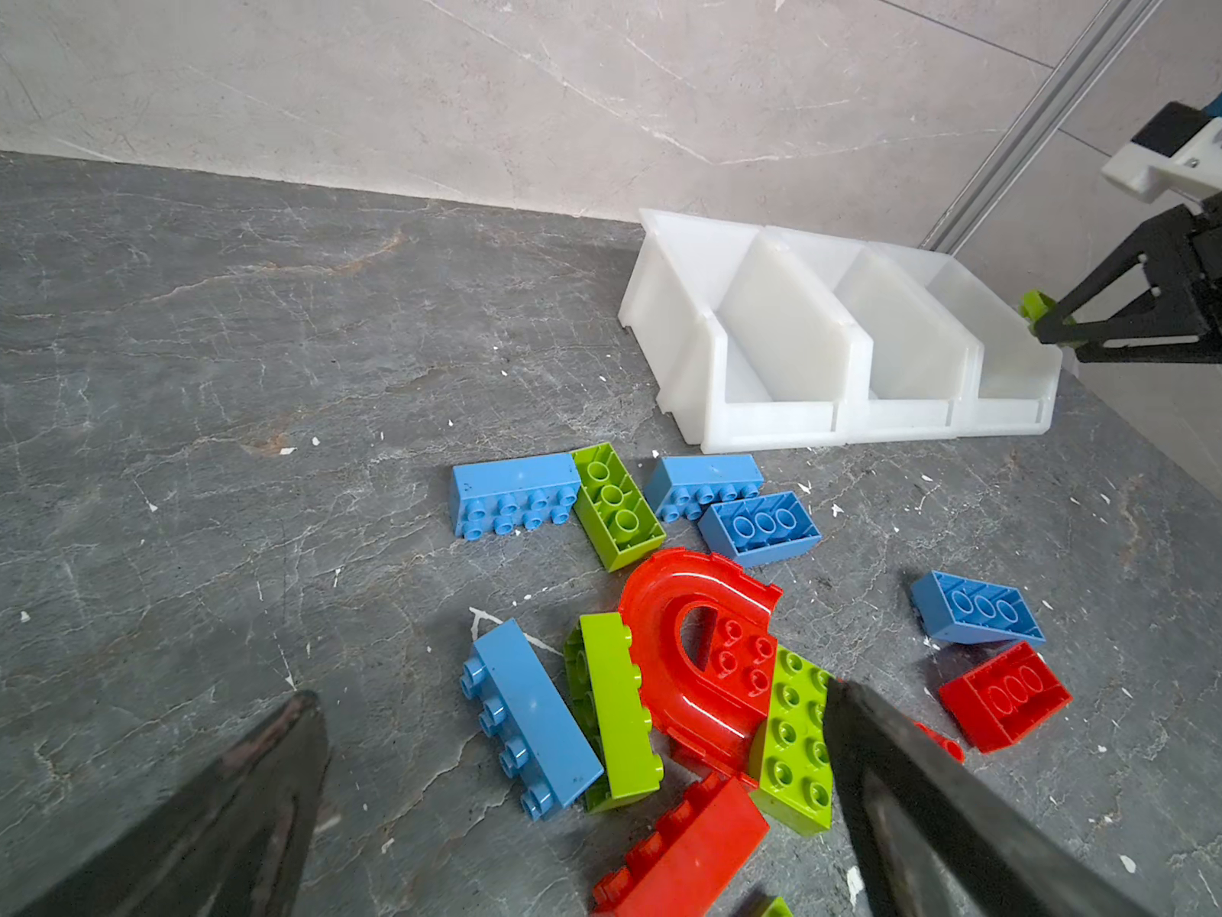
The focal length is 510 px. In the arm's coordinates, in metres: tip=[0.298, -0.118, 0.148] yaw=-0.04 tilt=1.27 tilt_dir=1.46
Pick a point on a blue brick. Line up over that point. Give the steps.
Blue brick: pixel (546, 756)
Spot straight below the gripper: (491, 865)
Gap right in the image ≈ 0.013 m
Gap up in the image ≈ 0.026 m
Image right, in the arm's axes = (cos(yaw), sin(yaw)) = (cos(-0.04), sin(-0.04)) = (0.999, -0.040)
Image up, in the arm's axes = (-sin(yaw), cos(yaw)) = (0.040, 0.999)
Move = gap right · image right + gap up · image up = 0.013 · (0.999, -0.040) + 0.026 · (0.040, 0.999) = (0.014, 0.025) m
Target = tip + move = (0.298, -0.118) + (0.014, 0.025) = (0.312, -0.093) m
Length of the move = √(0.014² + 0.025²) = 0.029 m
Lined up already (within 0.02 m)? 0.029 ≥ 0.02, so no
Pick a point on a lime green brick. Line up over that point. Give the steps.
Lime green brick: pixel (612, 717)
Spot straight below the gripper: (491, 865)
Gap right in the image ≈ 0.037 m
Gap up in the image ≈ 0.040 m
Image right, in the arm's axes = (cos(yaw), sin(yaw)) = (cos(-0.04), sin(-0.04)) = (0.999, -0.040)
Image up, in the arm's axes = (-sin(yaw), cos(yaw)) = (0.040, 0.999)
Move = gap right · image right + gap up · image up = 0.037 · (0.999, -0.040) + 0.040 · (0.040, 0.999) = (0.039, 0.038) m
Target = tip + move = (0.298, -0.118) + (0.039, 0.038) = (0.337, -0.080) m
Length of the move = √(0.039² + 0.038²) = 0.054 m
Lined up already (within 0.02 m)? 0.054 ≥ 0.02, so no
